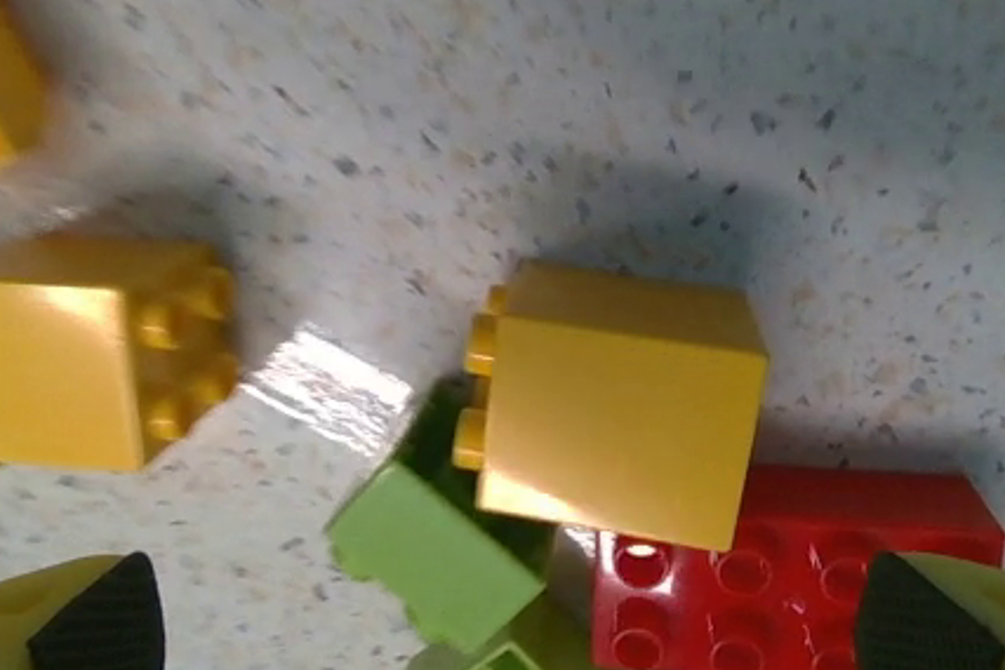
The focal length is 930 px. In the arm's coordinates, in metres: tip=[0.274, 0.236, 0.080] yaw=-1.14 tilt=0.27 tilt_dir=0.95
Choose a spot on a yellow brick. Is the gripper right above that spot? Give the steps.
Yellow brick: at (71, 353)
Where the gripper would land: (546, 430)
Error right in the image ~ -0.074 m
Error up in the image ~ 0.009 m
Image right, in the arm's axes = (cos(yaw), sin(yaw)) = (cos(-1.14), sin(-1.14)) = (0.418, -0.909)
Image up, in the arm's axes = (-sin(yaw), cos(yaw)) = (0.909, 0.418)
Move = error right * image right + error up * image up = -0.074 * (0.418, -0.909) + 0.009 * (0.909, 0.418) = (-0.023, 0.071) m
Goal = tip + move = (0.274, 0.236) + (-0.023, 0.071) = (0.251, 0.307) m
Length of the move = sqrt((-0.023)**2 + 0.071**2) = 0.075 m
Lined up (within 0.02 m)? 0.075 >= 0.02, so no
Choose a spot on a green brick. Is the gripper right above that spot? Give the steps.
Green brick: at (462, 567)
Where the gripper would land: (546, 430)
Error right in the image ~ -0.013 m
Error up in the image ~ -0.024 m
Image right, in the arm's axes = (cos(yaw), sin(yaw)) = (cos(-1.14), sin(-1.14)) = (0.418, -0.909)
Image up, in the arm's axes = (-sin(yaw), cos(yaw)) = (0.909, 0.418)
Move = error right * image right + error up * image up = -0.013 * (0.418, -0.909) + (-0.024) * (0.909, 0.418) = (-0.027, 0.002) m
Goal = tip + move = (0.274, 0.236) + (-0.027, 0.002) = (0.247, 0.238) m
Length of the move = sqrt((-0.027)**2 + 0.002**2) = 0.027 m
Lined up (within 0.02 m)? 0.027 >= 0.02, so no
